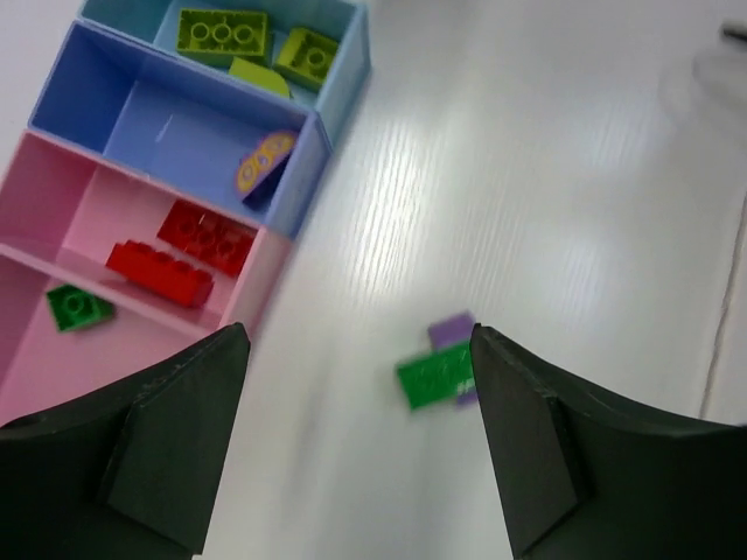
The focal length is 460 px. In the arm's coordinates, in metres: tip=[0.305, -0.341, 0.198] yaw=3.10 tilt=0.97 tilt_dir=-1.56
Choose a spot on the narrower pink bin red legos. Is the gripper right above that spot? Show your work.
Narrower pink bin red legos: at (162, 273)
Spot straight below the gripper: (386, 330)
Error right in the image ≈ -0.151 m
Error up in the image ≈ 0.040 m
Image right, in the arm's axes = (cos(yaw), sin(yaw)) = (cos(3.10), sin(3.10)) = (-0.999, 0.042)
Image up, in the arm's axes = (-sin(yaw), cos(yaw)) = (-0.042, -0.999)
Move = error right × image right + error up × image up = -0.151 × (-0.999, 0.042) + 0.040 × (-0.042, -0.999) = (0.149, -0.046) m
Target = tip + move = (0.305, -0.341) + (0.149, -0.046) = (0.454, -0.387) m
Distance to move = √(0.149² + (-0.046)²) = 0.156 m
Lined up (within 0.02 m)? 0.156 ≥ 0.02, so no
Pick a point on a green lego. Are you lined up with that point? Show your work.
Green lego: at (78, 307)
Spot straight below the gripper: (386, 330)
Error right in the image ≈ -0.223 m
Error up in the image ≈ 0.018 m
Image right, in the arm's axes = (cos(yaw), sin(yaw)) = (cos(3.10), sin(3.10)) = (-0.999, 0.042)
Image up, in the arm's axes = (-sin(yaw), cos(yaw)) = (-0.042, -0.999)
Move = error right × image right + error up × image up = -0.223 × (-0.999, 0.042) + 0.018 × (-0.042, -0.999) = (0.222, -0.027) m
Target = tip + move = (0.305, -0.341) + (0.222, -0.027) = (0.527, -0.368) m
Distance to move = √(0.222² + (-0.027)²) = 0.224 m
Lined up (within 0.02 m)? 0.224 ≥ 0.02, so no
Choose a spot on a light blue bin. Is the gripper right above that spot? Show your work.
Light blue bin: at (339, 88)
Spot straight below the gripper: (386, 330)
Error right in the image ≈ -0.027 m
Error up in the image ≈ 0.156 m
Image right, in the arm's axes = (cos(yaw), sin(yaw)) = (cos(3.10), sin(3.10)) = (-0.999, 0.042)
Image up, in the arm's axes = (-sin(yaw), cos(yaw)) = (-0.042, -0.999)
Move = error right × image right + error up × image up = -0.027 × (-0.999, 0.042) + 0.156 × (-0.042, -0.999) = (0.020, -0.157) m
Target = tip + move = (0.305, -0.341) + (0.020, -0.157) = (0.325, -0.498) m
Distance to move = √(0.020² + (-0.157)²) = 0.158 m
Lined up (within 0.02 m)? 0.158 ≥ 0.02, so no
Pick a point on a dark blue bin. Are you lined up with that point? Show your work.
Dark blue bin: at (163, 117)
Spot straight below the gripper: (386, 330)
Error right in the image ≈ -0.169 m
Error up in the image ≈ 0.163 m
Image right, in the arm's axes = (cos(yaw), sin(yaw)) = (cos(3.10), sin(3.10)) = (-0.999, 0.042)
Image up, in the arm's axes = (-sin(yaw), cos(yaw)) = (-0.042, -0.999)
Move = error right × image right + error up × image up = -0.169 × (-0.999, 0.042) + 0.163 × (-0.042, -0.999) = (0.162, -0.170) m
Target = tip + move = (0.305, -0.341) + (0.162, -0.170) = (0.467, -0.511) m
Distance to move = √(0.162² + (-0.170)²) = 0.235 m
Lined up (within 0.02 m)? 0.235 ≥ 0.02, so no
